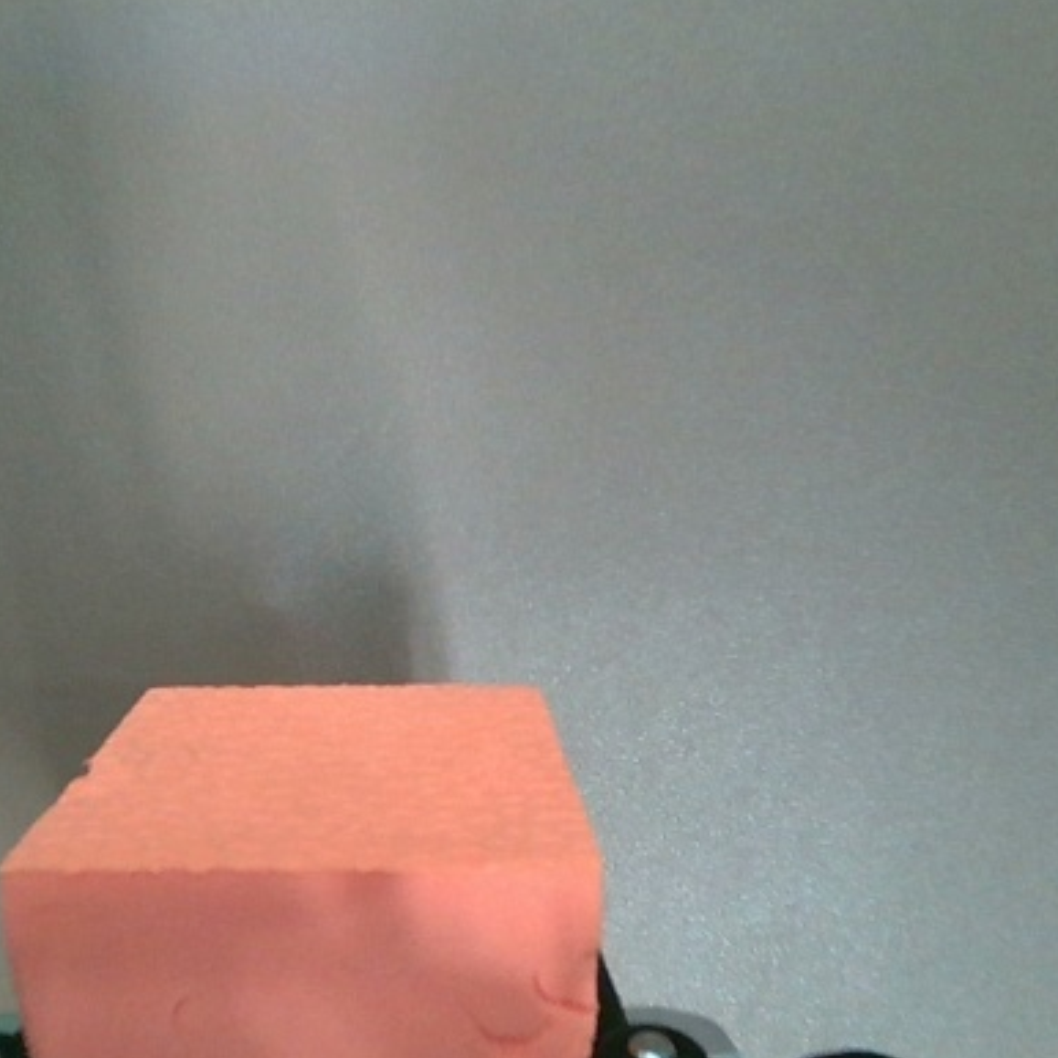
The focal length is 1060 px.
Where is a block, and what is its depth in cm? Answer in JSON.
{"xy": [302, 922], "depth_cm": 10.9}
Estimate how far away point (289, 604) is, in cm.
20.8
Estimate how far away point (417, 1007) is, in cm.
11.1
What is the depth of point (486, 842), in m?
0.12
